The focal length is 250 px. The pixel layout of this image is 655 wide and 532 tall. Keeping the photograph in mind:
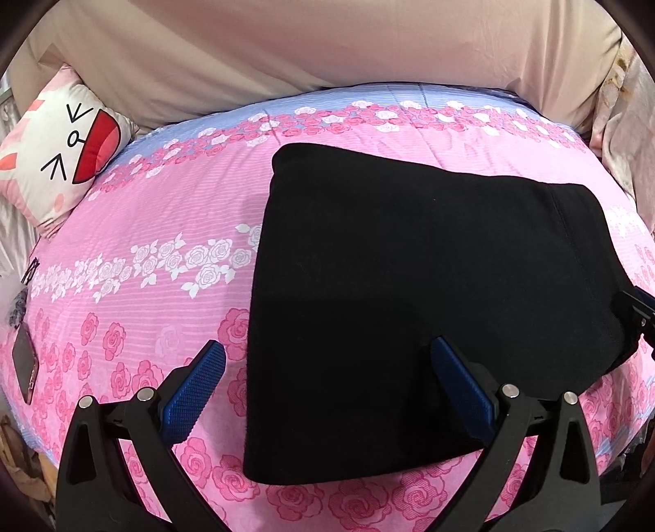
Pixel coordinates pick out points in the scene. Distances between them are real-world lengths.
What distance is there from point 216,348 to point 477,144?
1.297ft

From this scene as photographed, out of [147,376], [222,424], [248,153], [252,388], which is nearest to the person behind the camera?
[252,388]

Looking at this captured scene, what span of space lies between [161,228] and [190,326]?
0.471 feet

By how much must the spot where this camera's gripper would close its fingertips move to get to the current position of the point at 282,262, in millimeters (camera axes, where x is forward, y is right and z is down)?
(4, -23, -38)

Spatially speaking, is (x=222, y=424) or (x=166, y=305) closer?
(x=222, y=424)

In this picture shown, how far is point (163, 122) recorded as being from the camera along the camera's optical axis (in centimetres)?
45.3

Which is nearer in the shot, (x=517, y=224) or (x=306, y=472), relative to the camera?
(x=306, y=472)

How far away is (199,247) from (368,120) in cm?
31.0

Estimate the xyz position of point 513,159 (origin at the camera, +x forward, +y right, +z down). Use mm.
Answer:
(268, 274, -157)

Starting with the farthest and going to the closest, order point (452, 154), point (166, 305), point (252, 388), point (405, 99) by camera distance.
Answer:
point (405, 99)
point (452, 154)
point (166, 305)
point (252, 388)

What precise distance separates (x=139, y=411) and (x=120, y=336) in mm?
180

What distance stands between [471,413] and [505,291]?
0.265ft

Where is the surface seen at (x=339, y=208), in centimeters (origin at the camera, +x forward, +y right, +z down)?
(14.8, 0.8, -3.5)

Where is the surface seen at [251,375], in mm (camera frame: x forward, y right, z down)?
(107, -34, 50)

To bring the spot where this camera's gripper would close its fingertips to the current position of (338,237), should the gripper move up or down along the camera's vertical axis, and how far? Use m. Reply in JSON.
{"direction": "up", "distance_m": 0.051}

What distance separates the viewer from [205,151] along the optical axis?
34.8 centimetres

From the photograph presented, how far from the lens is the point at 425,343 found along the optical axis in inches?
4.18

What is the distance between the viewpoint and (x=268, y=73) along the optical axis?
0.378 metres

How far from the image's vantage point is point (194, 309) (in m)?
0.182

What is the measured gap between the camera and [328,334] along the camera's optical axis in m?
0.112

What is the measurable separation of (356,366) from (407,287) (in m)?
0.046

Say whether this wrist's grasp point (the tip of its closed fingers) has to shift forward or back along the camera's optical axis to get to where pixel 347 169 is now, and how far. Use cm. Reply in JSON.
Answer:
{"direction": "forward", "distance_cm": 3.3}

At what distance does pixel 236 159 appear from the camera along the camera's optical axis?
12.16 inches

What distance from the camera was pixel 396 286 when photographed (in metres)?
0.122

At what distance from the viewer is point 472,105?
1.245 ft

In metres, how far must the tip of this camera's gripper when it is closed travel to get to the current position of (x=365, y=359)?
0.032

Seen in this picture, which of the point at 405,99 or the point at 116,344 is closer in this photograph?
the point at 116,344
